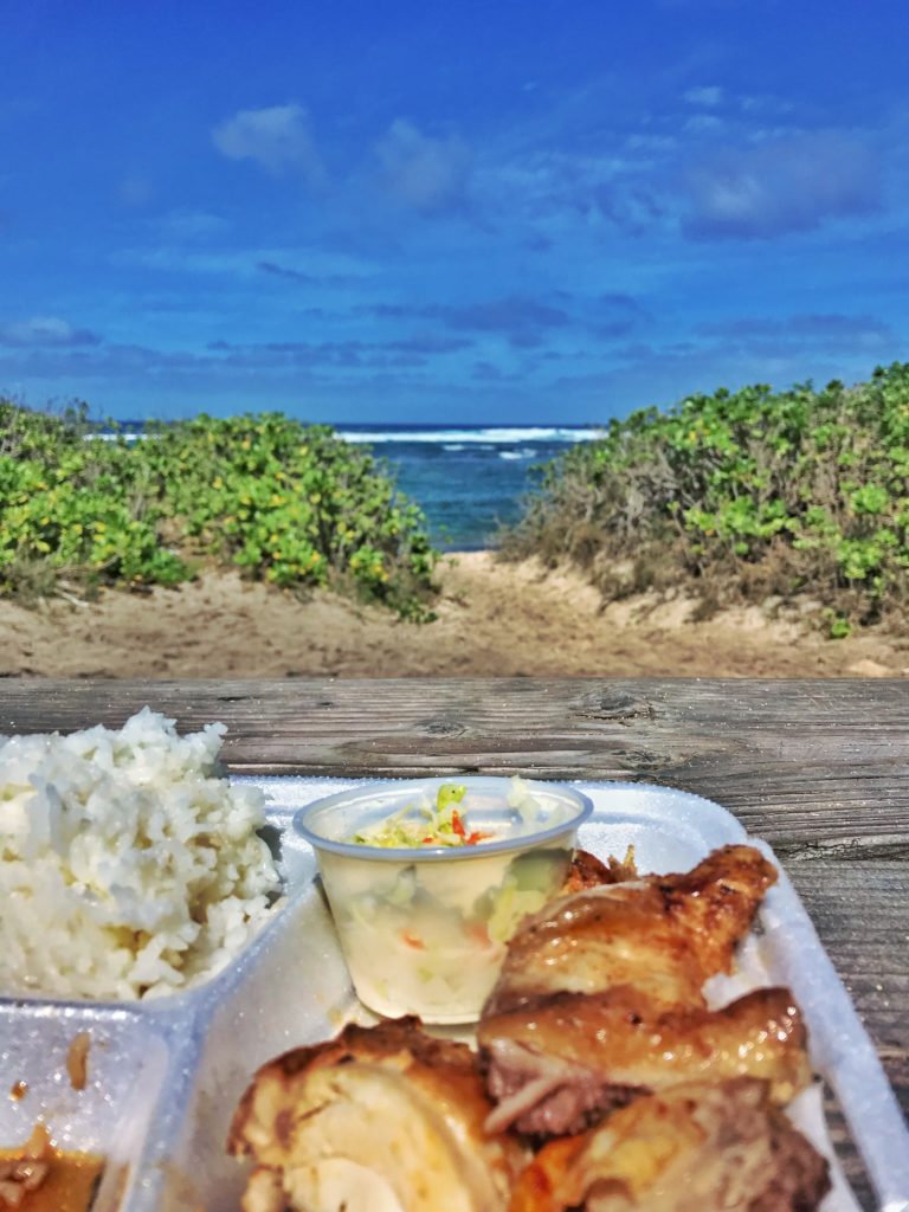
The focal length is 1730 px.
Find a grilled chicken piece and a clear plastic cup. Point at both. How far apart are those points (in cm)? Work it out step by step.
Grilled chicken piece: pixel (630, 1053), depth ≈ 41.0 cm
Clear plastic cup: pixel (439, 889), depth ≈ 42.1 cm
Difference in the image plane ≈ 5.9 cm
Depth difference = 42.1 - 41.0 = 1.1 cm
Straight-line distance = √(difference in the image plane² + depth difference²) = √(5.9² + 1.1²) = 6.0 cm
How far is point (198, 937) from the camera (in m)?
0.426
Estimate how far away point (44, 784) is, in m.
0.424
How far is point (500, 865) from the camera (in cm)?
42.1
